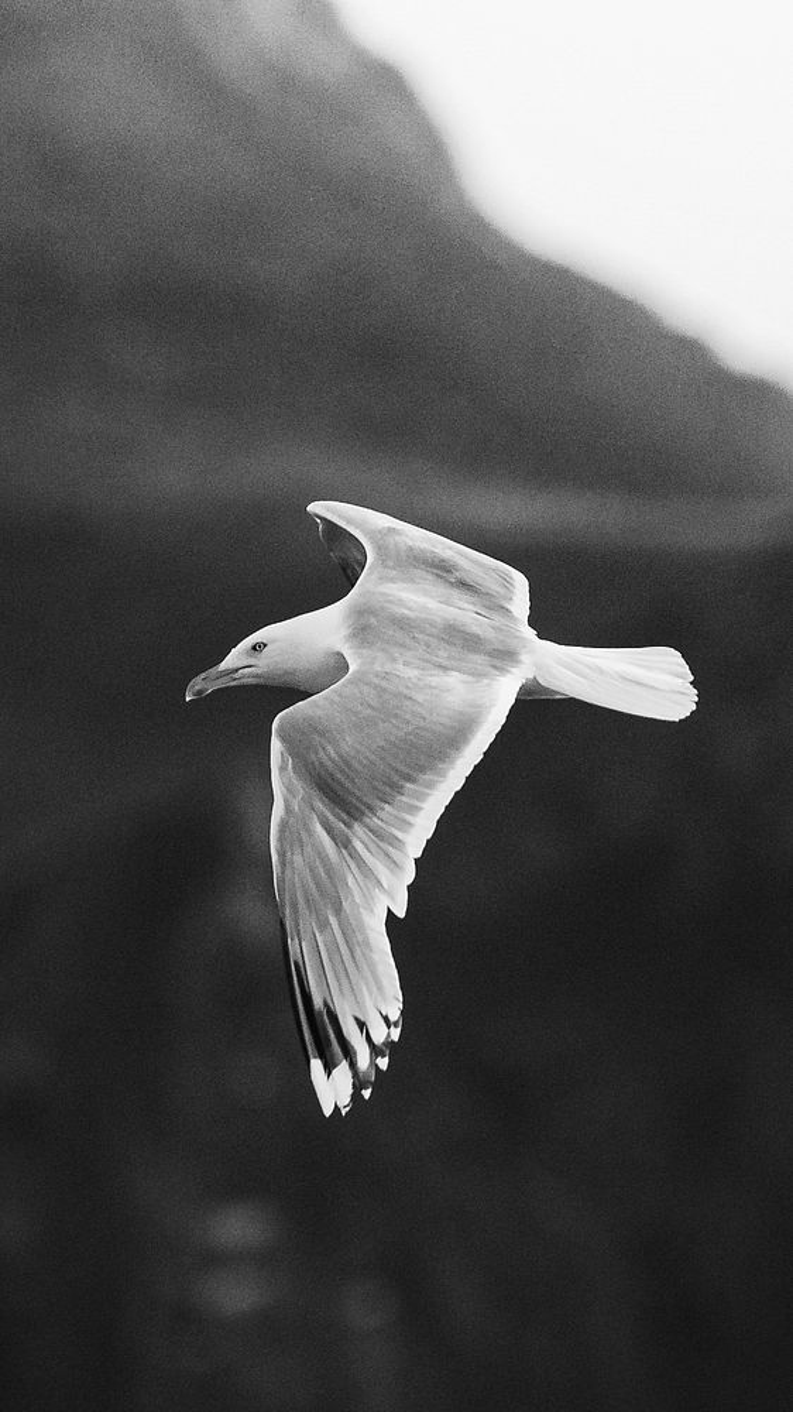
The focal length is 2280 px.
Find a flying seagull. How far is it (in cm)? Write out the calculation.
Position in the image: (394, 754)
Edge pixels: (322, 1110), (466, 551)
Size in the image = √((466 − 322)² + (1110 − 551)²) = 577 px
True size ≈ 62.0 cm
Distance from the camera = focal length × true size ÷ size in the image = 2280 × 62.0 ÷ 577 = 245.0 cm
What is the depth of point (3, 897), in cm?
260.9
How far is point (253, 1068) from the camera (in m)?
2.481
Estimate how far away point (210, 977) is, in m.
2.526
